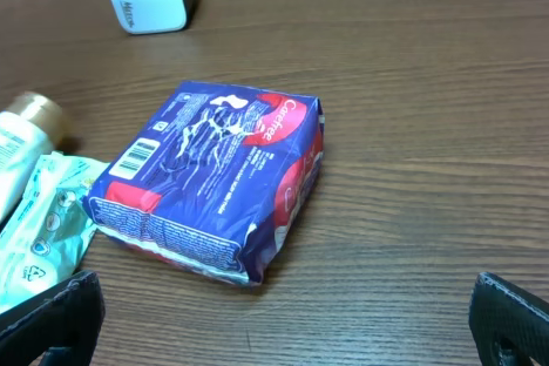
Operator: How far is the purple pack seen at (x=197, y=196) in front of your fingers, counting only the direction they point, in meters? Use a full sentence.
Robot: Moving straight along its axis, the tool tip reaches the level of the purple pack seen at (x=197, y=196) after 0.114m.
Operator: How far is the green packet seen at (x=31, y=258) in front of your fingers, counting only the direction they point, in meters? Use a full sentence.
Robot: Moving straight along its axis, the tool tip reaches the level of the green packet seen at (x=31, y=258) after 0.112m.
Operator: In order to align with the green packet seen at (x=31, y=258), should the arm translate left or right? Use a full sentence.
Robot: The lateral correction needed for the green packet seen at (x=31, y=258) is to the left.
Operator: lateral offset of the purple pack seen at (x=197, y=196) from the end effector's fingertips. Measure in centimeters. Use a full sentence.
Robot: Lining my fingers up with the purple pack seen at (x=197, y=196) takes a sideways move of 5.0cm left.
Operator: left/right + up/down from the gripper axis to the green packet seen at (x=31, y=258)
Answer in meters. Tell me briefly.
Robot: The gripper should go 0.157m left and 0.085m down.
